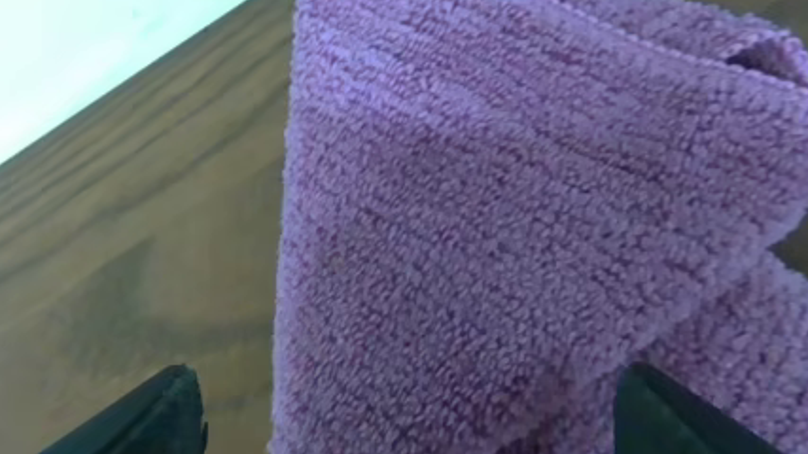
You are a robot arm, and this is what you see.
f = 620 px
how much left or right till im lined up with the purple terry cloth near (x=570, y=137)
Give it in mm.
right: 31

fingertips to the purple terry cloth near (x=570, y=137), forward component along the gripper's pointing direction only, in mm? Leave out the unit.
35

Using the camera on my hand, how far up or down is the purple terry cloth near (x=570, y=137) from where I point, in mm?
up: 33

